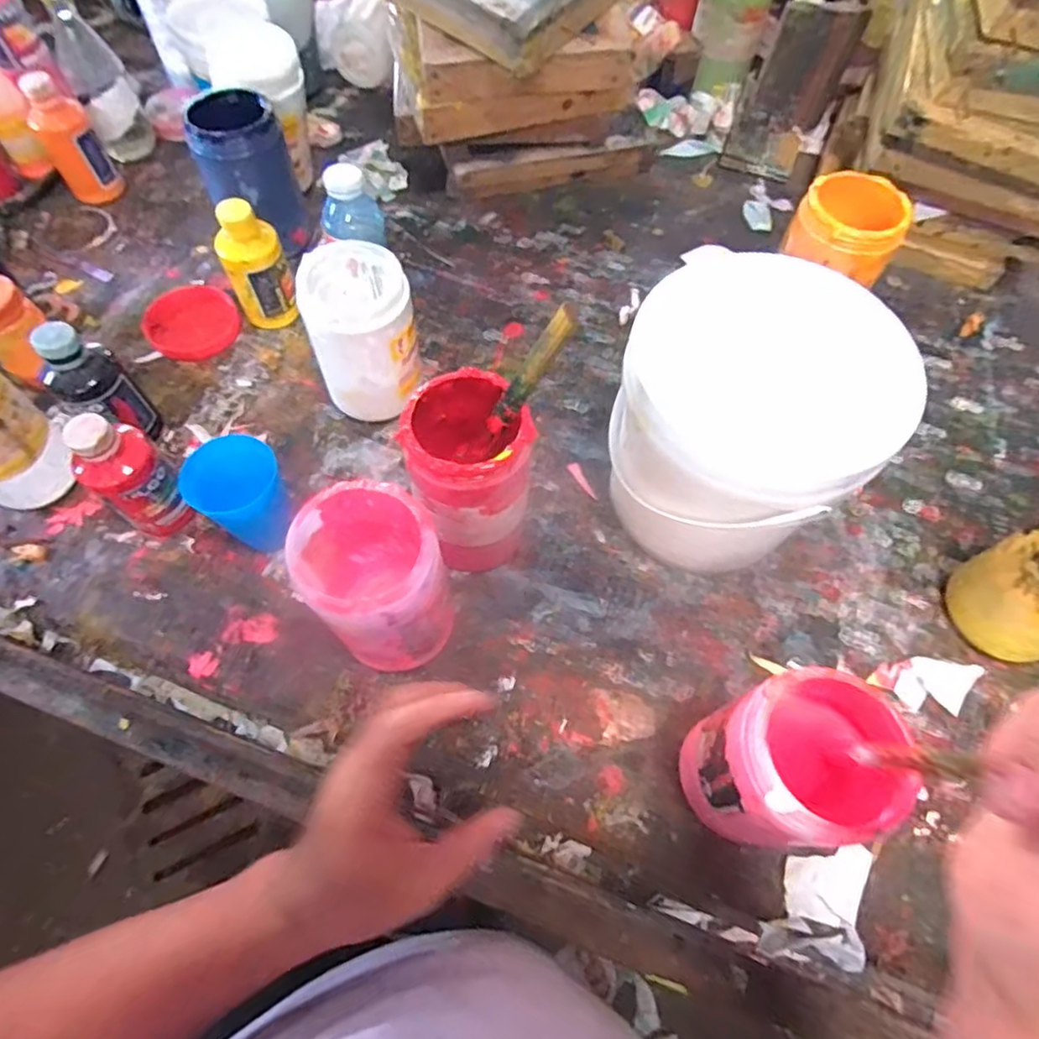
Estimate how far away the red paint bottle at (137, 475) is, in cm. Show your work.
Edge pixels: (65, 422), (193, 520)
True span ≈ 13.4 cm
Span in pixels = sqrt((193 - 65)^2 + (520 - 422)^2) = 161 px
Focal length ≈ 620 px
Depth = focal length * true span / span in pixels = 620 * 13.4 / 161 = 51.6 cm
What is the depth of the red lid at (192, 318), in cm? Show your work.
Edge pixels: (141, 323), (242, 323)
True span ≈ 11.0 cm
Span in pixels = 242 - 141 = 101 px
Depth = focal length * true span / span in pixels = 620 * 11.0 / 101 = 67.5 cm
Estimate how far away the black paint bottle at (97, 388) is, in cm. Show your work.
Edge pixels: (30, 342), (164, 427)
True span ≈ 14.2 cm
Span in pixels = sqrt((164 - 30)^2 + (427 - 342)^2) = 159 px
Depth = focal length * true span / span in pixels = 620 * 14.2 / 159 = 55.4 cm
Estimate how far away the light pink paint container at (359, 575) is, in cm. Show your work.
Edge pixels: (371, 480), (371, 669)
True span ≈ 14.0 cm
Span in pixels = 669 - 480 = 189 px
Depth = focal length * true span / span in pixels = 620 * 14.0 / 189 = 45.9 cm
